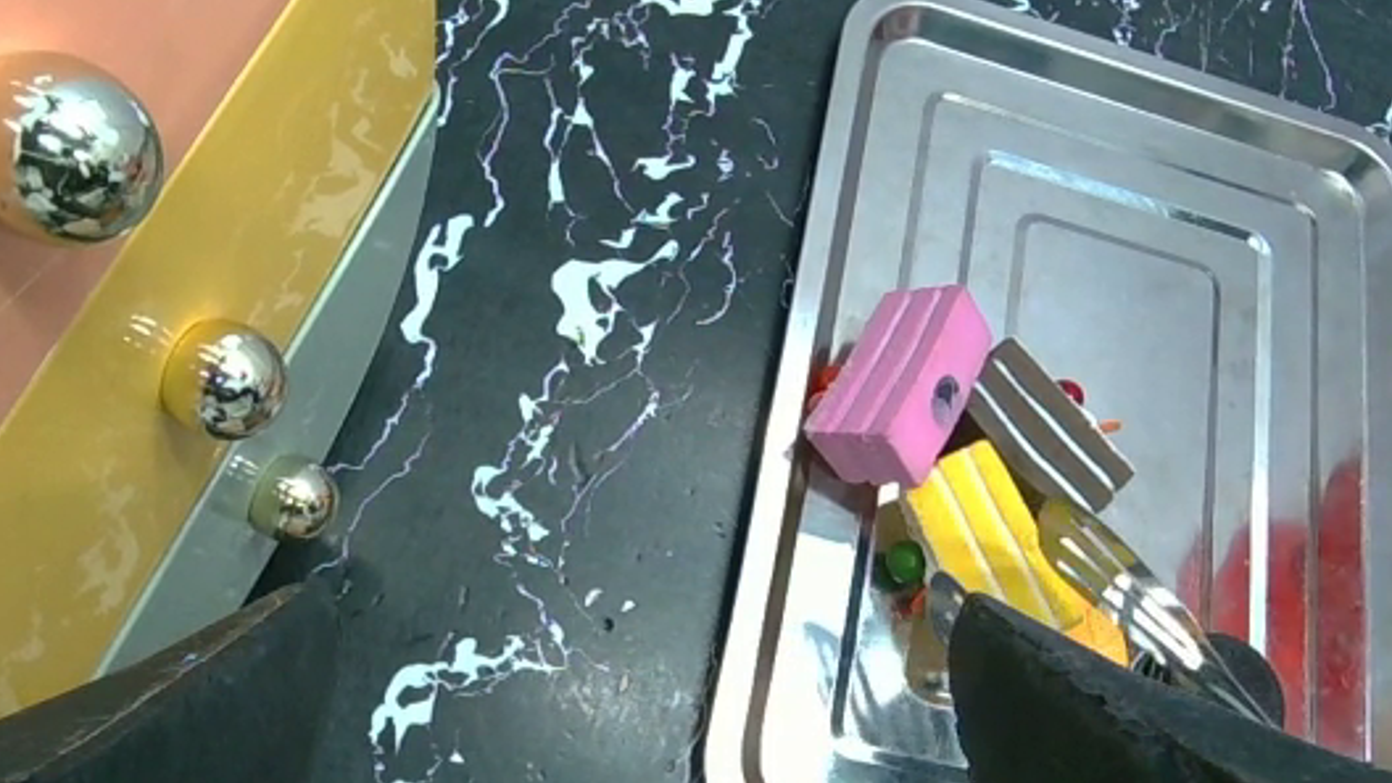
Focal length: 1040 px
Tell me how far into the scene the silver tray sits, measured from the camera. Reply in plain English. 0.414 m from the camera.
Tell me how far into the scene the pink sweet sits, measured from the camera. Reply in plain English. 0.316 m from the camera.
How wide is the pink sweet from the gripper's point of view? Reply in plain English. 0.040 m wide.
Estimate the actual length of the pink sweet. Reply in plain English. Around 0.072 m long.
